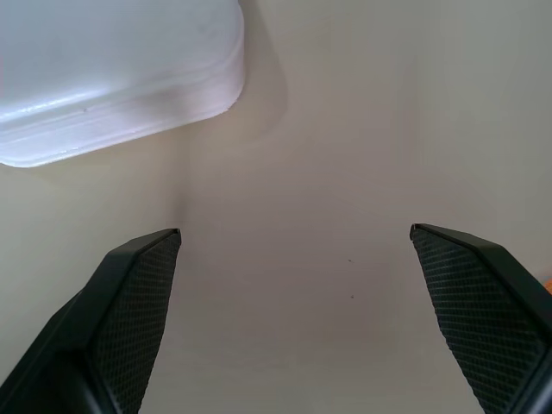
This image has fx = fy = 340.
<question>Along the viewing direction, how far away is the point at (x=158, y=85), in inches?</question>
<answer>4.1 inches</answer>
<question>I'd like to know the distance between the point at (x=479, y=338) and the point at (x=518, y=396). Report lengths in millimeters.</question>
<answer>11 millimeters</answer>
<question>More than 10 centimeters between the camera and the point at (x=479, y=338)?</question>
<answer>no</answer>
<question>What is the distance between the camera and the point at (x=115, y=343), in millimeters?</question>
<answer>60 millimeters</answer>
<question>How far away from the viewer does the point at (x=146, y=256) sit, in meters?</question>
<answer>0.075 meters</answer>
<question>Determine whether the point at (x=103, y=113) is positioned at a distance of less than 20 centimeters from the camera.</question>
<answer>yes</answer>
